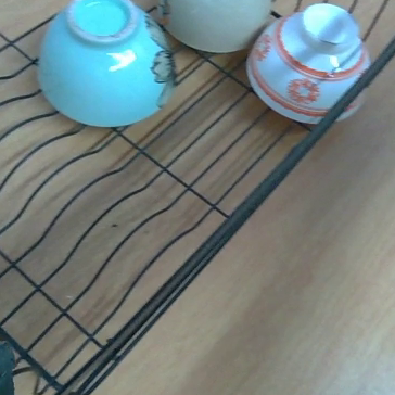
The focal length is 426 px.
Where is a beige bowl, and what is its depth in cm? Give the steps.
Pixel: (215, 7)
Opposite edges: (159, 7), (270, 7)
Size in pixels = 270 − 159 = 111 px
Actual size ≈ 10.2 cm
Distance = focal length × actual size / size in pixels = 426 × 10.2 / 111 = 39.1 cm
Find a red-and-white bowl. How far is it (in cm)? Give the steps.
Pixel: (307, 65)
Opposite edges: (267, 105), (348, 12)
Size in pixels = √((348 − 267)² + (105 − 12)²) = 123 px
Actual size ≈ 9.9 cm
Distance = focal length × actual size / size in pixels = 426 × 9.9 / 123 = 34.3 cm
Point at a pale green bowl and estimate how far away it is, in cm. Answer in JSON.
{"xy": [101, 60], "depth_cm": 31.9}
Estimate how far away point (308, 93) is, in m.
0.354
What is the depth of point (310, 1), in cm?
47.4
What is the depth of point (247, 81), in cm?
41.4
